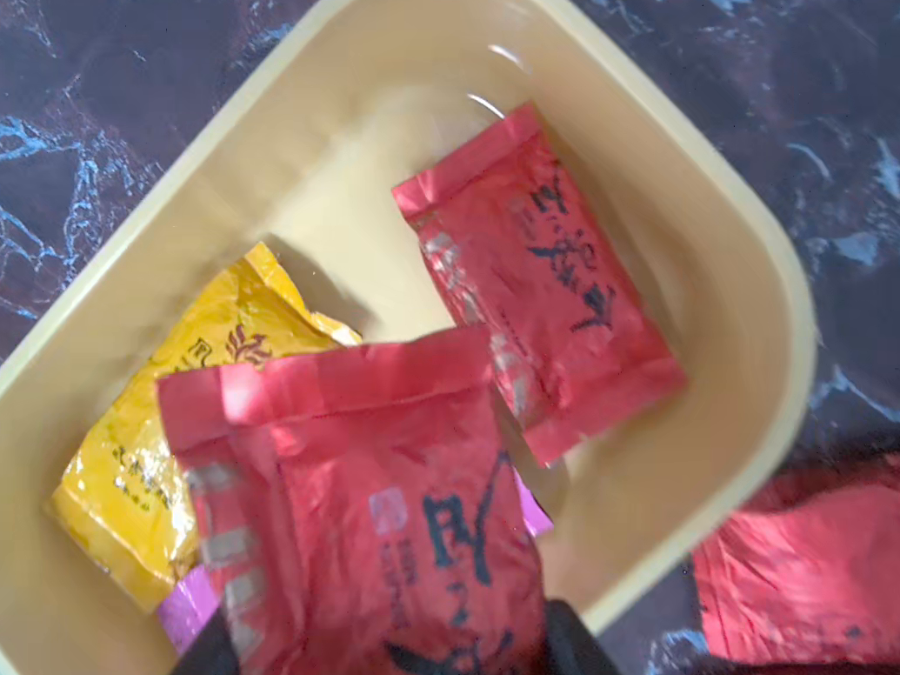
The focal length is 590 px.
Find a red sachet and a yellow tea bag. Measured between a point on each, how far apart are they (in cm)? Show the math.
Red sachet: at (517, 252), depth ≈ 18.5 cm
Yellow tea bag: at (123, 510), depth ≈ 20.1 cm
Offset across the image ≈ 15.5 cm
Depth offset = 20.1 − 18.5 = 1.6 cm
Straight-line distance = √(offset across the image² + depth offset²) = √(15.5² + 1.6²) = 15.6 cm
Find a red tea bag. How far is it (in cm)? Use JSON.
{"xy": [865, 564], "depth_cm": 18.5}
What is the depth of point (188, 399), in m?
0.092
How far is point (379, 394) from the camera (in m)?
0.092
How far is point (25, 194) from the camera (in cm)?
24.3
